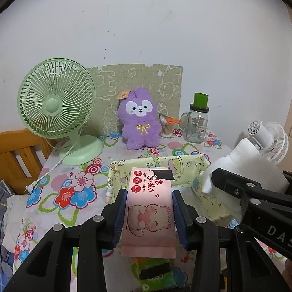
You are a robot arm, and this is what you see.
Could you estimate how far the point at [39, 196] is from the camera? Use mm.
~279 mm
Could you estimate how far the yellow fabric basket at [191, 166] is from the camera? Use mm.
~285 mm
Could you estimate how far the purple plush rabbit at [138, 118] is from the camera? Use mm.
~444 mm
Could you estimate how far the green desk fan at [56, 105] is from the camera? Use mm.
~259 mm
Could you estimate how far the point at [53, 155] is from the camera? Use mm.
~439 mm
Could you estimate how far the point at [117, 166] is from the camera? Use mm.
~258 mm
